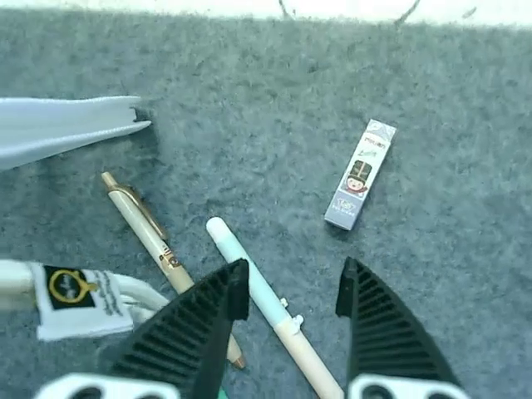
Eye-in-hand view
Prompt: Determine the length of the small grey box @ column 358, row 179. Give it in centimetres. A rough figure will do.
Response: 6 centimetres

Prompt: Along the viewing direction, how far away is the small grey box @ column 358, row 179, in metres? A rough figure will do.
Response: 0.20 metres

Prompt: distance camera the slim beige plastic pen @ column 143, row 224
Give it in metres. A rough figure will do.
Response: 0.23 metres

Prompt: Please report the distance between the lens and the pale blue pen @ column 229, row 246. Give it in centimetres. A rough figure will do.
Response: 21 centimetres

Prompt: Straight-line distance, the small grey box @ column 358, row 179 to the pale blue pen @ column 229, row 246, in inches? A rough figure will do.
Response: 3 inches

